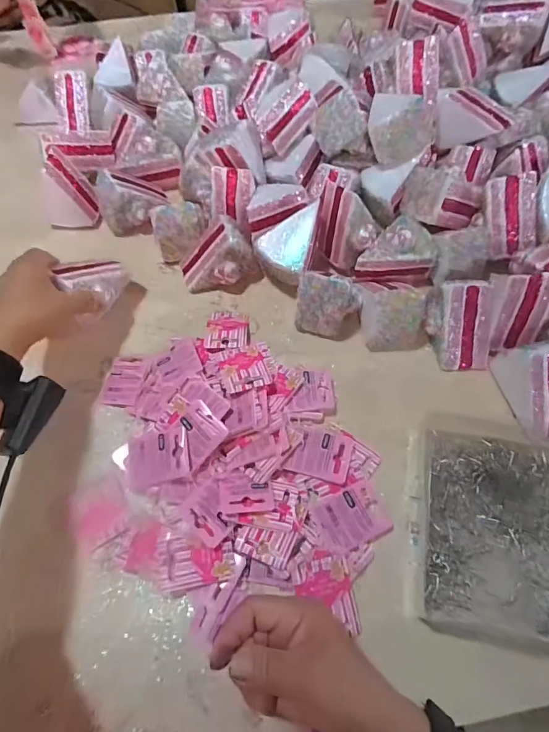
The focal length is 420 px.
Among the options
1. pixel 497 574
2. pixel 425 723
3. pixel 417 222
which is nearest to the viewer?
pixel 425 723

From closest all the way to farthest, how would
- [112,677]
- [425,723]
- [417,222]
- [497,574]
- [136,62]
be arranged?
[425,723]
[112,677]
[497,574]
[417,222]
[136,62]

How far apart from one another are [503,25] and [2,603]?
0.993 meters

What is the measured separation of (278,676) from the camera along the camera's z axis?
26.3cm

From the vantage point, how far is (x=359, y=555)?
370 mm

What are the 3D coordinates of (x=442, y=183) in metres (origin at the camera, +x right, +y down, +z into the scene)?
(0.185, -0.201, 0.466)

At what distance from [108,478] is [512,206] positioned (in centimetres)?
52.8

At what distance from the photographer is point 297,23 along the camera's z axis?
2.240 ft

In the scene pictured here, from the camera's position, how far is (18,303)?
1.213 feet

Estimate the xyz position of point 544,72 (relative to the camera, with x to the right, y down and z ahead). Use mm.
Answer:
(410, -445, 643)

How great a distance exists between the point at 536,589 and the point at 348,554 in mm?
162

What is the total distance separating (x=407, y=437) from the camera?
0.424 metres

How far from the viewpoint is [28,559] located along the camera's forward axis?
389 mm

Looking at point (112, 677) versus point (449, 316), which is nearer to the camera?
point (112, 677)

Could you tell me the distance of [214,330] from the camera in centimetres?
47.4

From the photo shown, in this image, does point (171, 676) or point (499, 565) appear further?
point (499, 565)

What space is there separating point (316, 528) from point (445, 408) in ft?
0.604

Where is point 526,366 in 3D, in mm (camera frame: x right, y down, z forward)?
(238, 0, 400)

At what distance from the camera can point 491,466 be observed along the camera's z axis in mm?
402

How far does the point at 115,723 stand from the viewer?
31.6 centimetres

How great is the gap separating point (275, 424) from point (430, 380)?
17.9cm

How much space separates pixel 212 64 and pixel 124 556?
0.722 metres

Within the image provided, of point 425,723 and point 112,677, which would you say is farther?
point 112,677
